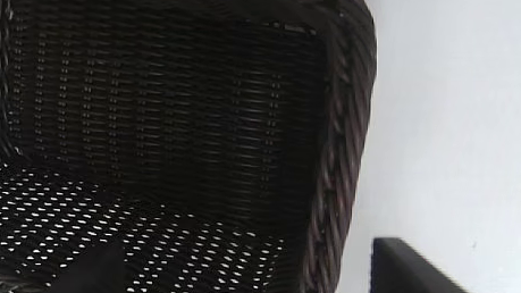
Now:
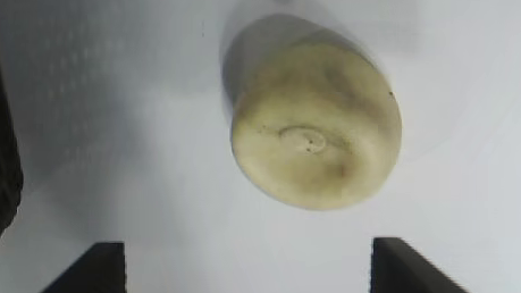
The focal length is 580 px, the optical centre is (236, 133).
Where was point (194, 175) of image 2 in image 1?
[491, 251]
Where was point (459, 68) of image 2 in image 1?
out of view
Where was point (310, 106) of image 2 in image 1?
out of view
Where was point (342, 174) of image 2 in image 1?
out of view
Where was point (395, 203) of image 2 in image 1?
out of view
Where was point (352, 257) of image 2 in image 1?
out of view
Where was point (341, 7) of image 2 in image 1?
out of view
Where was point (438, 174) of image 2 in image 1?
out of view
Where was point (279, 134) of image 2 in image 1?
out of view
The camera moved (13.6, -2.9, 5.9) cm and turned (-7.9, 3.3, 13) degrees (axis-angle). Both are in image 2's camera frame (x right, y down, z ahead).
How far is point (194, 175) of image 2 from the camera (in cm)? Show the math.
Same point in image 1: (491, 251)
Lens distortion: small
Corrected for the turn = (491, 251) rotated by (7.9, -3.3, -13) degrees = (460, 114)
Parallax in x = 460 − 194 = 266 px
Pixels from centre = 460 − 236 = 224 px
Depth = (focal length × move right − pixels from centre × move ahead) / parallax = (580 × 13.6 − 224 × 5.9) / 266 = (7888 − 1321.6) / 266 = 6566.4 / 266 = 24.7 cm
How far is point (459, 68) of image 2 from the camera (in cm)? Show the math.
Same point in image 1: out of view, so can't triangulate
Depth by eye ≈ 20.7 cm
